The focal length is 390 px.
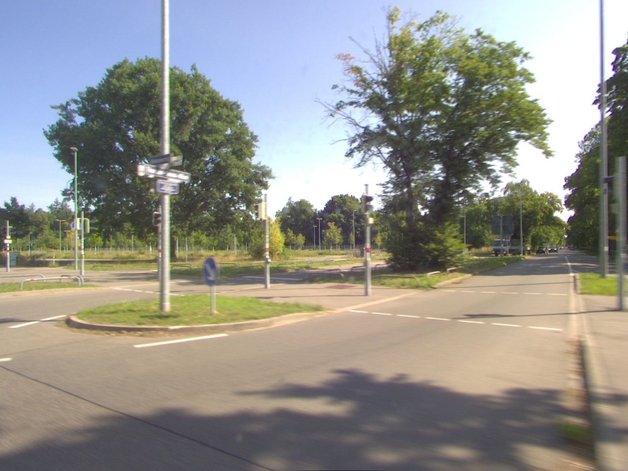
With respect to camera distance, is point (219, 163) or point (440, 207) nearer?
point (440, 207)

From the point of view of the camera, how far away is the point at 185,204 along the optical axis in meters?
42.8

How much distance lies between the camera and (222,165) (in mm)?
39809

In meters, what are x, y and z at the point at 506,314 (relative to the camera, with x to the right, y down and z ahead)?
(4.40, 1.75, 8.51)

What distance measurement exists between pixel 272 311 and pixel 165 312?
2230mm

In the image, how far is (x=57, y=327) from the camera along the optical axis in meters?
7.58

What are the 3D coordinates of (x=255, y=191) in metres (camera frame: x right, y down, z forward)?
(-5.84, -4.29, 39.64)

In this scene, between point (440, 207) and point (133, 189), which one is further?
point (133, 189)

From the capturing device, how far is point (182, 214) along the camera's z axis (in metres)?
37.2

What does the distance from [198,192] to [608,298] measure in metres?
33.4

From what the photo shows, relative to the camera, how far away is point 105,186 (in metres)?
37.4

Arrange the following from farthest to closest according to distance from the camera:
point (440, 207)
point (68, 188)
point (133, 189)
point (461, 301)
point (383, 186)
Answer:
1. point (68, 188)
2. point (133, 189)
3. point (383, 186)
4. point (440, 207)
5. point (461, 301)

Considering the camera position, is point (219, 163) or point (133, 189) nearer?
point (133, 189)

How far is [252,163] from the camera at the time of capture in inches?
1626

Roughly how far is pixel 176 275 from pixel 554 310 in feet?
60.8

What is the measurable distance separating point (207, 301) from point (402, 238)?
41.8 feet

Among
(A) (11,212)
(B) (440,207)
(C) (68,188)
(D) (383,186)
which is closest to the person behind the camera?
(B) (440,207)

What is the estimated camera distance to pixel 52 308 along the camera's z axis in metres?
10.2

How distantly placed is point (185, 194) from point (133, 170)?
284 inches

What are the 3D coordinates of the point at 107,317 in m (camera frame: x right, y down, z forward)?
(-4.05, 1.56, 7.86)

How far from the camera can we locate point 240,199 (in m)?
39.4

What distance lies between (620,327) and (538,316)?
5.29 feet

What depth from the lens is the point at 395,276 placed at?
1827 centimetres
